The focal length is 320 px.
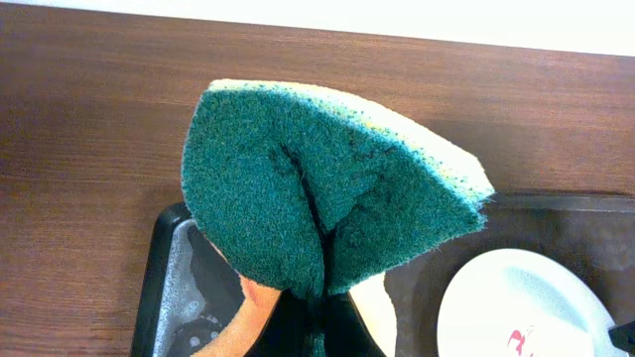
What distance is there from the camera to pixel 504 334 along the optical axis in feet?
1.033

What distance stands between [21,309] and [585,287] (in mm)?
557

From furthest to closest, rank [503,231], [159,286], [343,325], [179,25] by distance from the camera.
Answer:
1. [179,25]
2. [503,231]
3. [159,286]
4. [343,325]

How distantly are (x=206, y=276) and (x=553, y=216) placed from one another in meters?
0.398

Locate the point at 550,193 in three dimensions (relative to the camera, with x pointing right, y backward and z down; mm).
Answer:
(286, -394, 18)

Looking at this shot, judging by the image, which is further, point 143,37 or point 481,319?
point 143,37

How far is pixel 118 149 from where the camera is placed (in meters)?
0.361

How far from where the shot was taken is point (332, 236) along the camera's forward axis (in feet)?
0.255

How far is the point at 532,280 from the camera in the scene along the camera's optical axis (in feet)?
1.116

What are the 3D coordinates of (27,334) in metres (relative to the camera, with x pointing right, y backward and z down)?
(-0.255, -0.280, 0.136)

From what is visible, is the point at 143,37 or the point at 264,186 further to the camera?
the point at 143,37

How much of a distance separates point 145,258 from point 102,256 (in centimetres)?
4.1

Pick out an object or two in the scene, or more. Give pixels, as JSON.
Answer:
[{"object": "sponge", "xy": [327, 188]}]

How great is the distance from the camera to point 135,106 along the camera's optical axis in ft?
1.266

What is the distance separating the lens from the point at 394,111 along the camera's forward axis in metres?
0.418

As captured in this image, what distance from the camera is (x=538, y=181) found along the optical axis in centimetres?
40.2

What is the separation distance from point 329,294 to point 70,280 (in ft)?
1.085

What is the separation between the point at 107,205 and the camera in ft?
1.094
